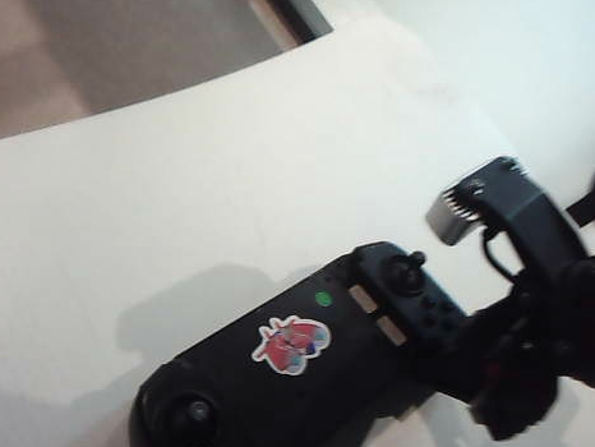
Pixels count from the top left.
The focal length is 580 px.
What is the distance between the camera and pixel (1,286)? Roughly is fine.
29 centimeters
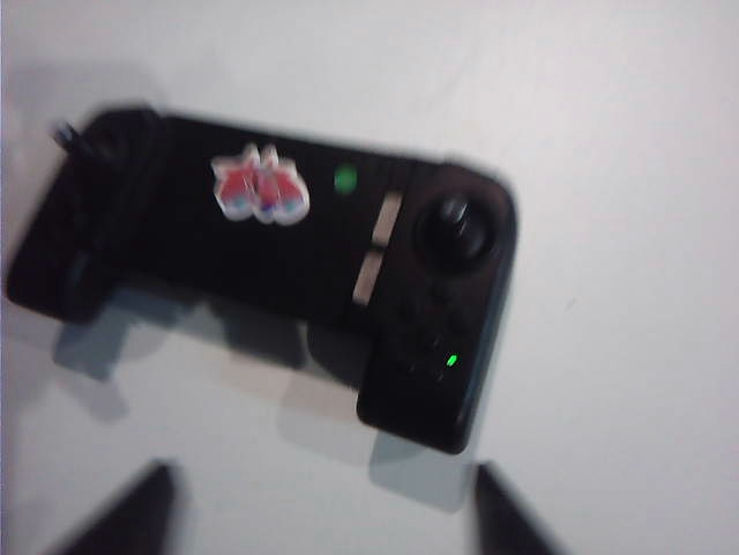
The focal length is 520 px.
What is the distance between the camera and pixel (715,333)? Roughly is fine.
20 centimeters
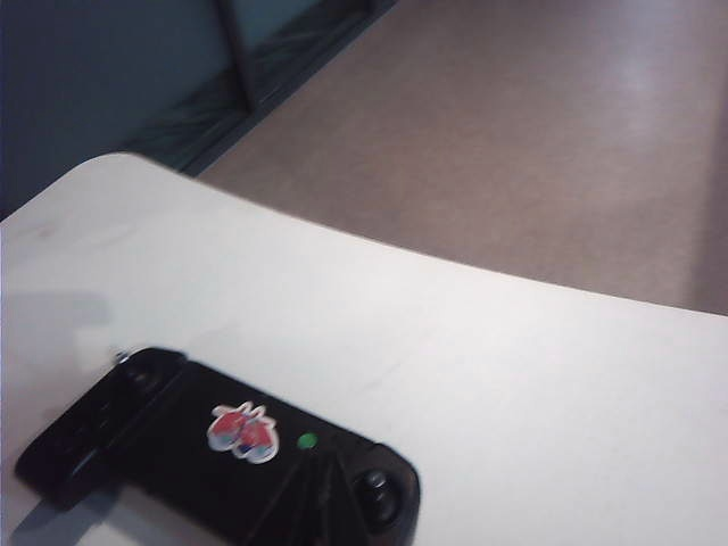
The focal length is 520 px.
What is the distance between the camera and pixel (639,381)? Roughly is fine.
33 centimeters
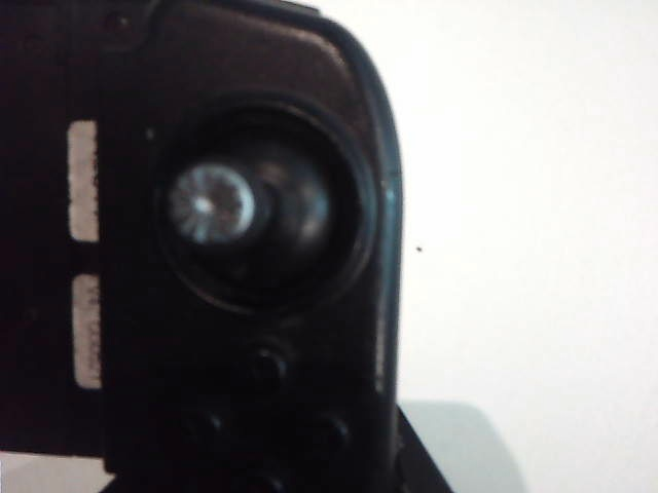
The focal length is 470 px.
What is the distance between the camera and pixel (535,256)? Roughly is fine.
10 centimeters
